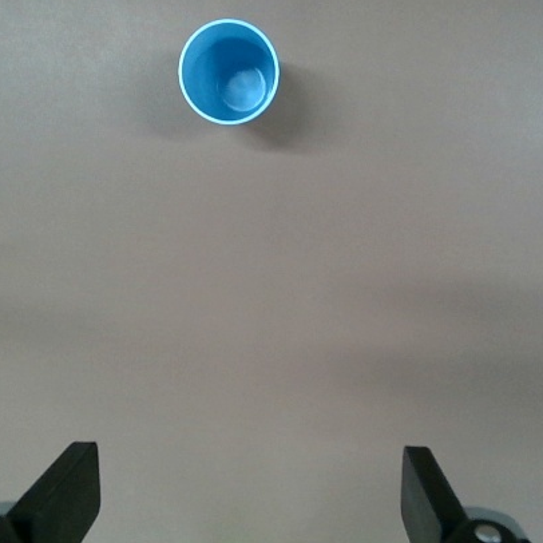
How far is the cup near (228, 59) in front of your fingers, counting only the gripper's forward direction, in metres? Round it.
0.34 m
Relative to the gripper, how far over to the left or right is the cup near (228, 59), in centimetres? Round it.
Left by 4 cm
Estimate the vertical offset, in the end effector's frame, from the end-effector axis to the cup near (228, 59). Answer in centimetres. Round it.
Up by 22 cm
